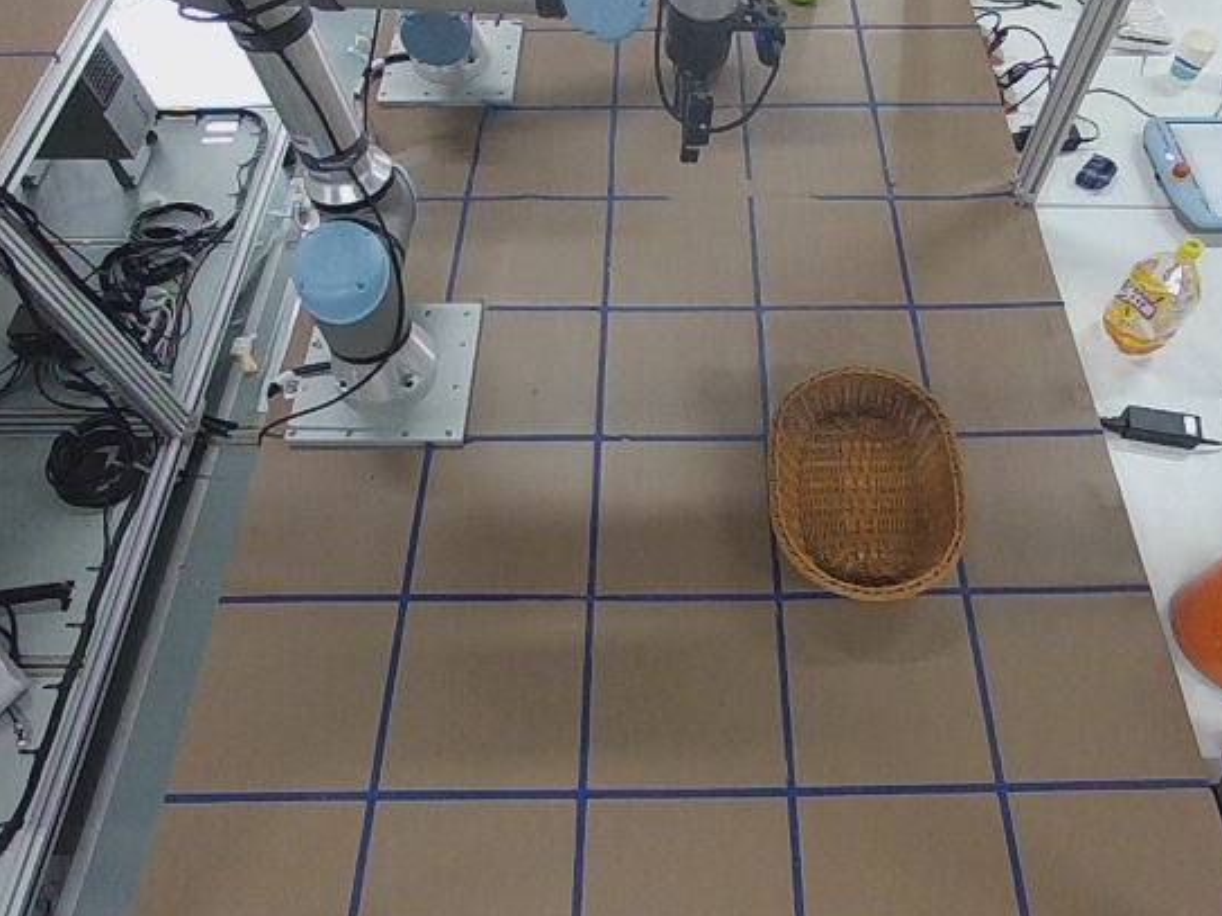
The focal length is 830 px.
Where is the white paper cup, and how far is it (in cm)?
(1200, 48), 164.1 cm
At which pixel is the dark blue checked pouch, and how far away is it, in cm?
(1099, 169), 152.3 cm
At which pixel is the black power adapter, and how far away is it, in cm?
(1160, 426), 125.3 cm
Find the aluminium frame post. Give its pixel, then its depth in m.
(1112, 3), 1.106 m
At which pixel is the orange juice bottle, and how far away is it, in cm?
(1157, 298), 126.1 cm
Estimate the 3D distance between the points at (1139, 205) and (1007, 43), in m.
0.49
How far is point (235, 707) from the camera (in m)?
1.00
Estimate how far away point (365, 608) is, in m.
1.06
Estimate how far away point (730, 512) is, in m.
1.12
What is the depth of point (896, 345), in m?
1.26
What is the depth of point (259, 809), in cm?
93.8
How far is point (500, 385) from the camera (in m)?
1.23
